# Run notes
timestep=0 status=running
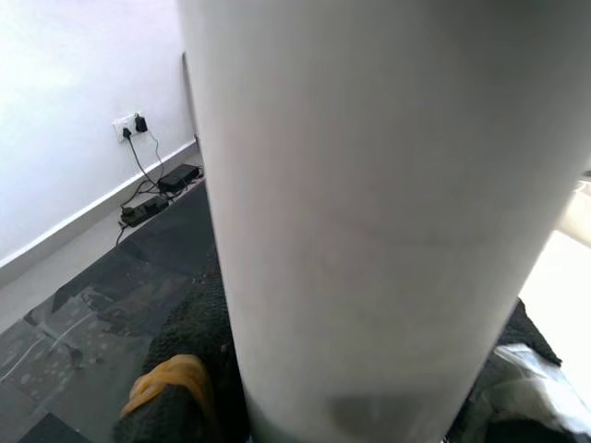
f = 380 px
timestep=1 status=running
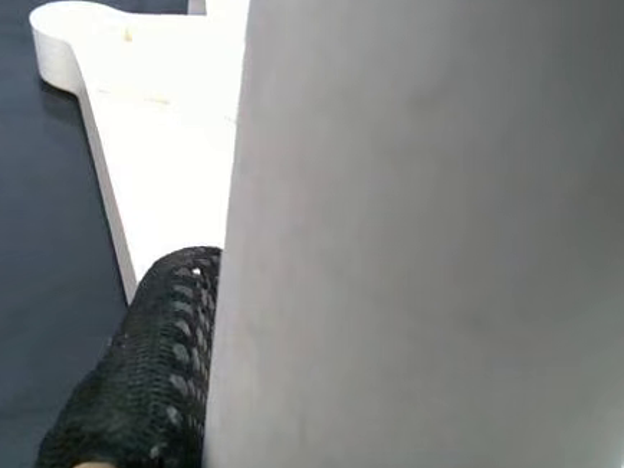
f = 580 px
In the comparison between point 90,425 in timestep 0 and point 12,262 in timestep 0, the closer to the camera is point 90,425 in timestep 0.
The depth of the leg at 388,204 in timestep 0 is 2.2 in.
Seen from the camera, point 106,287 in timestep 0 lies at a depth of 12.7 in.
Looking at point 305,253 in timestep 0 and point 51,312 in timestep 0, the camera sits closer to point 305,253 in timestep 0.
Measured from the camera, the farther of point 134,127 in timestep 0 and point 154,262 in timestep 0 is point 134,127 in timestep 0.
